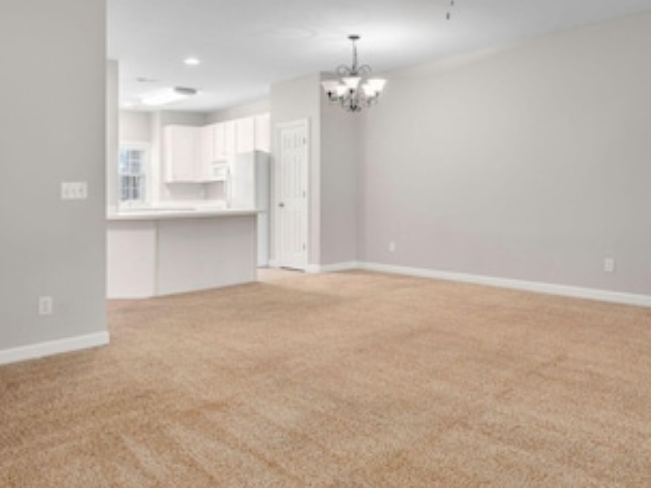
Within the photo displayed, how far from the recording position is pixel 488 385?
3187mm

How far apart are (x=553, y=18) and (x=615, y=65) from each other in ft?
2.53

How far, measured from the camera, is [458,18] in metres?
5.12

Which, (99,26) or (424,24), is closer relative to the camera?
(99,26)

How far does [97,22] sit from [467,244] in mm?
4549

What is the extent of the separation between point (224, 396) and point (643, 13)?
16.1ft

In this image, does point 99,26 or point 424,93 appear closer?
point 99,26

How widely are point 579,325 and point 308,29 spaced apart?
3788mm

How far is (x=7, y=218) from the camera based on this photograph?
154 inches

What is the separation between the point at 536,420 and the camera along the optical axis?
270cm

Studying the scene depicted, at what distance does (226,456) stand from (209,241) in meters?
4.37

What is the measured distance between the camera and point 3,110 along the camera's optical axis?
3.82 metres

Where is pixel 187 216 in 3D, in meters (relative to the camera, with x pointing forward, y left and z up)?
(6.34, 1.48, 0.34)

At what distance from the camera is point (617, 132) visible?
203 inches

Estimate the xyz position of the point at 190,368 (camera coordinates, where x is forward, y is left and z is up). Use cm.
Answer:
(370, 83, -77)

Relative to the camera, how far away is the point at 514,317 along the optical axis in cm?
484

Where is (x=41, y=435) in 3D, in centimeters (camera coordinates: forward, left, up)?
(277, 128, -86)

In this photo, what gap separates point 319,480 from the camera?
7.32 ft

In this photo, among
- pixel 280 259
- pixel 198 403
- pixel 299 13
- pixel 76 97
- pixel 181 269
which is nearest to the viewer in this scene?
pixel 198 403

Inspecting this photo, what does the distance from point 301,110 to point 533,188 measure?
3495 mm

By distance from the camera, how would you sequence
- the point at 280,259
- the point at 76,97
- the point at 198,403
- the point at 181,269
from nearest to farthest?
the point at 198,403, the point at 76,97, the point at 181,269, the point at 280,259

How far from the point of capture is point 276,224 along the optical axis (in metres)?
8.58

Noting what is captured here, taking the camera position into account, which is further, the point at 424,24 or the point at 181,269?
the point at 181,269
